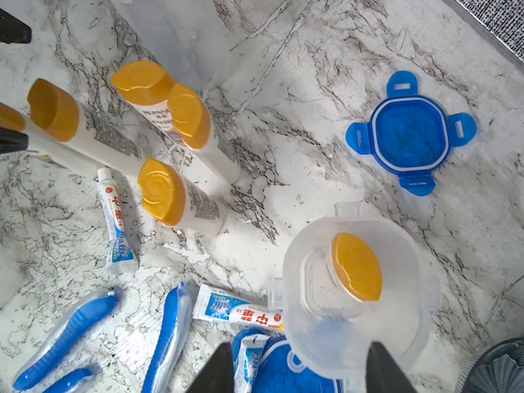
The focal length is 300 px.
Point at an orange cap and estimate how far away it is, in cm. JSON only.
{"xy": [55, 112], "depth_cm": 21.4}
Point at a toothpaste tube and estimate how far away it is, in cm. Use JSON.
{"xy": [121, 262], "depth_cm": 29.2}
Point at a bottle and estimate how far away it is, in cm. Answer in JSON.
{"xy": [169, 104], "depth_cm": 21.1}
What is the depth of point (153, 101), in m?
0.23
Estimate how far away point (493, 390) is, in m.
0.25
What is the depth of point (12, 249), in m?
0.31
